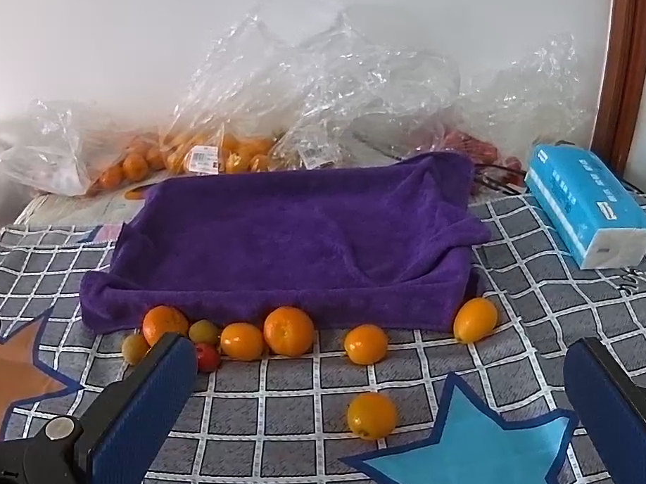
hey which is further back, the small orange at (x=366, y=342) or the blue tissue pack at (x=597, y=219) The blue tissue pack
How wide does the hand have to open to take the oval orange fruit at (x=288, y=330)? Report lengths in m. 0.040 m
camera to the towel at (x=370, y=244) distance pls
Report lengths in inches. 17.4 in
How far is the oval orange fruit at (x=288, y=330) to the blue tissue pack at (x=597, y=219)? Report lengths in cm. 29.6 cm
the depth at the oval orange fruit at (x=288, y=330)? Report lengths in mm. 320 mm
